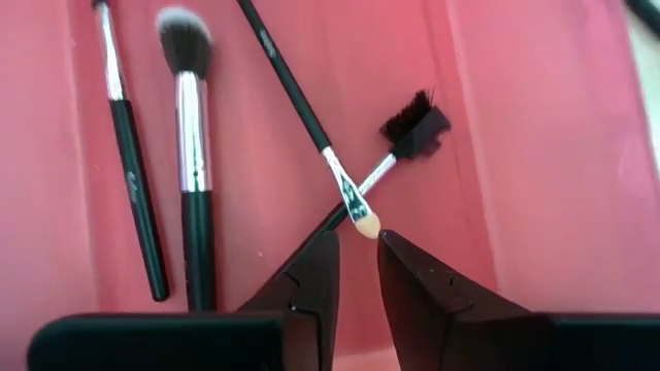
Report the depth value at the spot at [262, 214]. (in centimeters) 13.9
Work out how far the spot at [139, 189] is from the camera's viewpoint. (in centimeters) 13.1
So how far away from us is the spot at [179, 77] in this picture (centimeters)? 12.9
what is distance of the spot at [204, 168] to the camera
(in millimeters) 130
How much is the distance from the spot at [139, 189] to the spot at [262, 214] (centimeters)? 4.9
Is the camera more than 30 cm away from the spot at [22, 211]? No.
